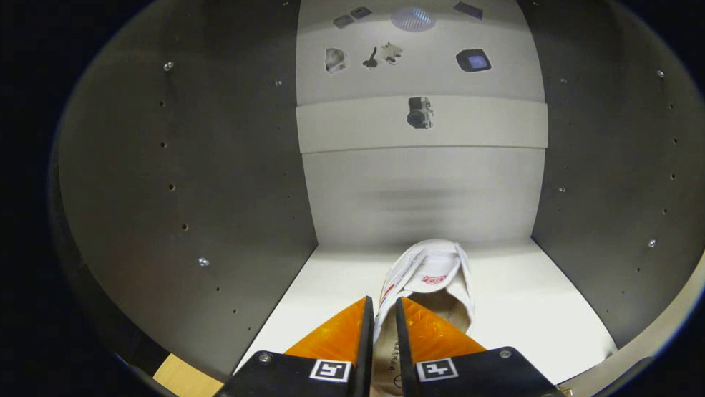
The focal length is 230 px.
> What depth would a depth sensor at the camera report for the back wall at (424, 193)? (Unit: inches) Leave out the unit.
11.2
> So how far away from us is the shoe cabinet at (537, 308) in this picture? (Unit: inches) Leave out the unit.
5.9
> how far away is the point at (316, 185) from the camera in this shot
(Unit: inches) Leave out the unit.
12.3
> distance from camera to the point at (501, 297)? (Unit: inches) Leave out the unit.
7.2
